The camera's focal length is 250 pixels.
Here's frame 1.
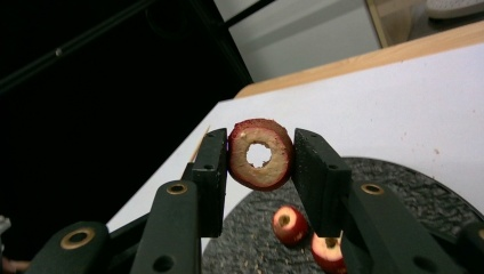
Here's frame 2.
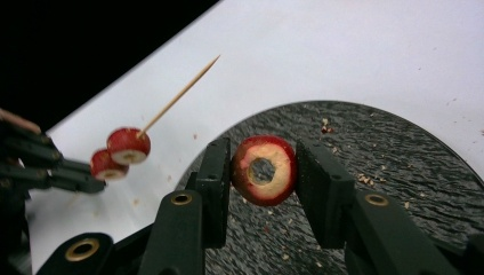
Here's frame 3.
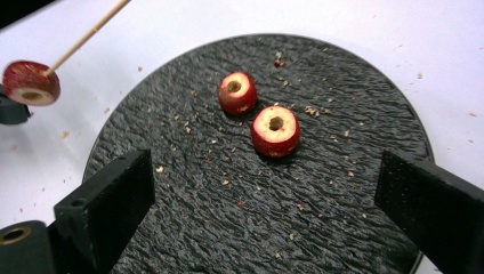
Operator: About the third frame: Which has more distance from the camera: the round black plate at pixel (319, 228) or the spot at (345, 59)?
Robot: The spot at (345, 59).
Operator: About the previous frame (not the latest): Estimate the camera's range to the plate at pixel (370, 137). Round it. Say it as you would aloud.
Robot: Eighteen centimetres.
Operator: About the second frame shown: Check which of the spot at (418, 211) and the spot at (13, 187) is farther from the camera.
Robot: The spot at (13, 187).
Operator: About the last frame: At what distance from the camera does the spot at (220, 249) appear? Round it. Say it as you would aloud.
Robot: Thirteen centimetres.
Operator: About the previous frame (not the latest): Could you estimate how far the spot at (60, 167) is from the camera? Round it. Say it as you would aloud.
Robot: Twenty-three centimetres.
